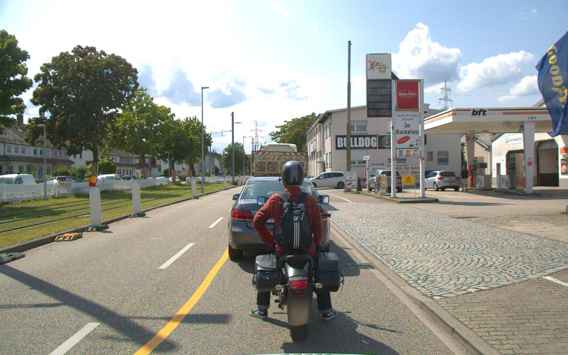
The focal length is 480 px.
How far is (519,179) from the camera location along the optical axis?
98.5 feet

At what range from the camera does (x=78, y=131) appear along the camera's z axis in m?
38.8

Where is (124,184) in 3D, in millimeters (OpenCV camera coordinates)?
(-15728, 685, 47767)

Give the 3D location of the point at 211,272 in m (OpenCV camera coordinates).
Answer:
(-1.13, 1.41, 7.55)

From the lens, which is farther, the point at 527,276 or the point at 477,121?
the point at 477,121

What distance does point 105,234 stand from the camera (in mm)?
13300

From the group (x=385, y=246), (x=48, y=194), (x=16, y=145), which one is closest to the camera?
(x=385, y=246)

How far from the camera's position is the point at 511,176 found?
30.6 meters

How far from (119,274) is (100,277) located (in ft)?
0.95

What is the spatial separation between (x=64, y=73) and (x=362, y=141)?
28.3m

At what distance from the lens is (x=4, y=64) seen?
78.6 ft

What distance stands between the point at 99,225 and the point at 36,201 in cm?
1779

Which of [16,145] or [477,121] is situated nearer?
[477,121]

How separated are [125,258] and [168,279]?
2478mm

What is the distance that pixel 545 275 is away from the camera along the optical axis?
689cm

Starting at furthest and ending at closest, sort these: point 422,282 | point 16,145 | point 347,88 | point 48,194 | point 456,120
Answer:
point 16,145 > point 347,88 > point 48,194 > point 456,120 > point 422,282

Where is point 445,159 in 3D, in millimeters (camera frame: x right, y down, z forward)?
(20135, -2112, 59941)

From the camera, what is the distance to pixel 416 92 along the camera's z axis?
2551cm

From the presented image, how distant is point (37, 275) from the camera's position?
26.1 feet

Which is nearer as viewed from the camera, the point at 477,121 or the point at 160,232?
the point at 160,232

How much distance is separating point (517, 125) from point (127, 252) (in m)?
30.4

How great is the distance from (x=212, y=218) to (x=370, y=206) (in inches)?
302

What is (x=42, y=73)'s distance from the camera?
41204 mm
